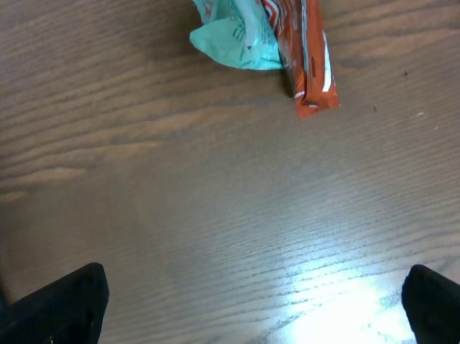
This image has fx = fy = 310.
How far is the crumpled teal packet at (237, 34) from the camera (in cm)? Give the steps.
Physical size ~ 6.5 cm
Endpoints: (190, 34), (273, 34)
Size in the image = 273 - 190 = 83 px
Depth = focal length * physical size / size in the image = 310 * 6.5 / 83 = 24.3 cm
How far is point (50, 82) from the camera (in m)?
0.274
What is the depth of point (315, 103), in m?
0.240
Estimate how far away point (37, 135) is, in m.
0.278
